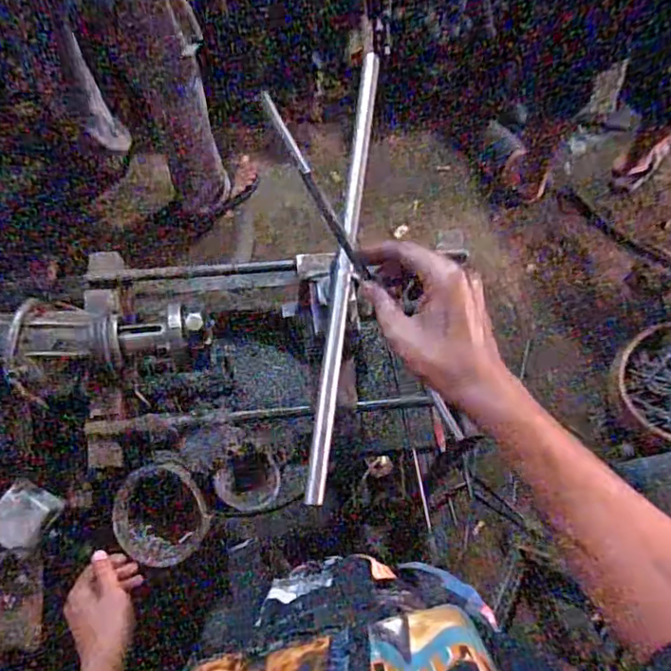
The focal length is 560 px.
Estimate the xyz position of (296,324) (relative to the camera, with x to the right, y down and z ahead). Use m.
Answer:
(-0.055, -0.013, 0.766)

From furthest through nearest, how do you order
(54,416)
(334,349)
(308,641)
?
(54,416)
(334,349)
(308,641)

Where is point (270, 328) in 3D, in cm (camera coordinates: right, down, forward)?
(-8.9, -0.7, 76.1)

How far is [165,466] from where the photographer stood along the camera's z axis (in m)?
0.698

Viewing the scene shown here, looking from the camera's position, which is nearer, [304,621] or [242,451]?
[304,621]

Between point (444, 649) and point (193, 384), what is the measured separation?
0.496 metres

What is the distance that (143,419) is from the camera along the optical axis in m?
0.701

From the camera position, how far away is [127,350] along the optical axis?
695 millimetres

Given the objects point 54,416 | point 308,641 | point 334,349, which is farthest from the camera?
point 54,416

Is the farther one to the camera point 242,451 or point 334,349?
point 242,451

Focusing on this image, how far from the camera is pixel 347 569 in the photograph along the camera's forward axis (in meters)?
0.528

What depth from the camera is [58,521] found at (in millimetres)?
710

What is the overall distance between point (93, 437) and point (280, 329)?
277mm

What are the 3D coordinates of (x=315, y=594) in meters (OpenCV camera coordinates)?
(-0.017, 0.219, 0.453)

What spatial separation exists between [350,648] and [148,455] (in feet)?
1.456

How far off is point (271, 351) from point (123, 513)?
284 mm

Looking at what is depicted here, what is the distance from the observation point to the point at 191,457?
709 mm

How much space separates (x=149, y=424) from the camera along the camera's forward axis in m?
0.702

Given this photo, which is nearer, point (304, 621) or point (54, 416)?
point (304, 621)

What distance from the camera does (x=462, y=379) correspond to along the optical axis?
1.309 feet

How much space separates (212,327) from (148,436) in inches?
6.41

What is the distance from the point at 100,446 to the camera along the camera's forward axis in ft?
2.264

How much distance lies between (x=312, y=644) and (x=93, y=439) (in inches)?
17.59
